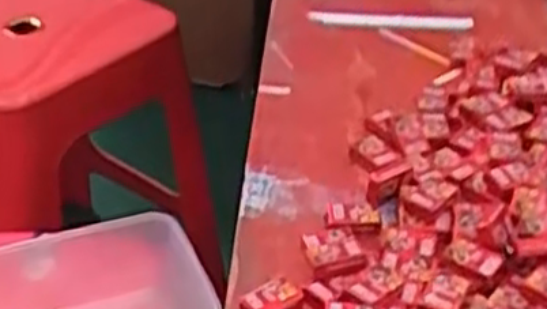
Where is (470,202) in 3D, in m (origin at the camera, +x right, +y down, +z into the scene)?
(0.096, 0.023, 0.472)

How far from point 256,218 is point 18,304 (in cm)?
38.9

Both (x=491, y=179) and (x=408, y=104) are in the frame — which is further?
(x=408, y=104)

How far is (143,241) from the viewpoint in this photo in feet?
2.723

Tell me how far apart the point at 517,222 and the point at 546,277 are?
1.29 inches

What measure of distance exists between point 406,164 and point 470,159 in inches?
1.36

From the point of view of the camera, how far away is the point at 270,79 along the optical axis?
572 mm

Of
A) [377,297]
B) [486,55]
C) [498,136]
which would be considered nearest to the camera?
[377,297]

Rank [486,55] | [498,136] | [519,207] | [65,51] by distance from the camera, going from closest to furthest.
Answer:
[519,207]
[498,136]
[486,55]
[65,51]

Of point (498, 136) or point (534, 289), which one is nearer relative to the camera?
point (534, 289)

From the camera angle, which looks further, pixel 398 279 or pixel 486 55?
pixel 486 55

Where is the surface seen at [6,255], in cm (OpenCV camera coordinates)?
(-22.7, 8.5, 79.5)

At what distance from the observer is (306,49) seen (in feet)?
2.046

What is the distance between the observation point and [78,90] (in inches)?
36.85

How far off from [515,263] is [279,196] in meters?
0.122

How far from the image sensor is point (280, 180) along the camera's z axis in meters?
0.501

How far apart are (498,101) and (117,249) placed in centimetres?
40.6

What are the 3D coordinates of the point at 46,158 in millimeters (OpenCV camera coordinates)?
(-261, 4, 1088)

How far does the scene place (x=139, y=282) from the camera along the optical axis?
2.738 ft

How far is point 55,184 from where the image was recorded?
1173 mm

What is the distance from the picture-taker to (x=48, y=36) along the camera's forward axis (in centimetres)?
101.4

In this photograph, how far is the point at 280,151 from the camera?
54.2cm

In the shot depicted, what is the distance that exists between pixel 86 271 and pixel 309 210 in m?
0.393
